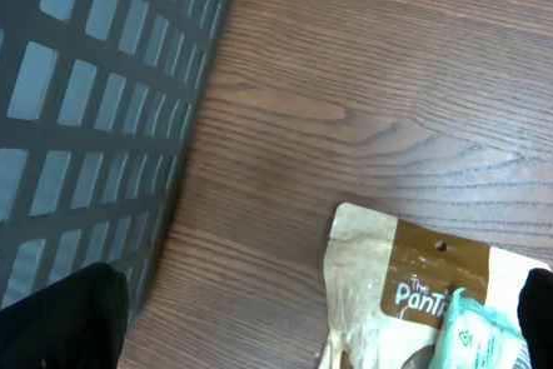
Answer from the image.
Prompt: What's the move from fingertips to the grey basket @ (73,6), per gripper axis? Use cm.
Response: Left by 8.6 centimetres; up by 5.3 centimetres; forward by 7.9 centimetres.

Prompt: Horizontal alignment with the snack bag @ (398,264) requires moving which way, left or right?
Response: Right.

Prompt: What's the camera depth reading for the snack bag @ (398,264)? Use cm.
Response: 27.6 centimetres.

